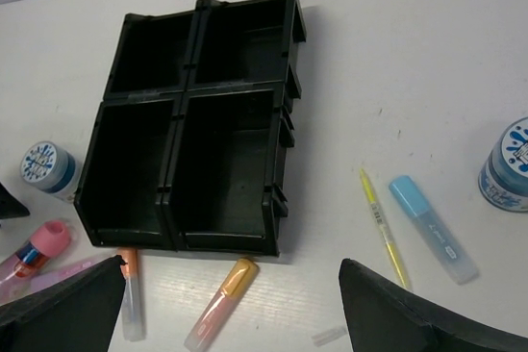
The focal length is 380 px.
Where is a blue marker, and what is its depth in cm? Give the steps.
Position in the image: (433, 229)
Edge pixels: (395, 179), (470, 280)
Size in pixels = √((470 − 395)² + (280 − 179)²) = 126 px
True size ≈ 12.0 cm
Depth = focal length × true size ÷ size in pixels = 380 × 12.0 ÷ 126 = 36.2 cm
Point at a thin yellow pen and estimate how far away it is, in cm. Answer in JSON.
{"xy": [383, 225], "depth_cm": 39.2}
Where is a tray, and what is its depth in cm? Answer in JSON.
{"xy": [222, 184], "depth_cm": 46.9}
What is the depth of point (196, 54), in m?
0.451
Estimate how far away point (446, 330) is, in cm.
7.8
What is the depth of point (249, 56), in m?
0.515
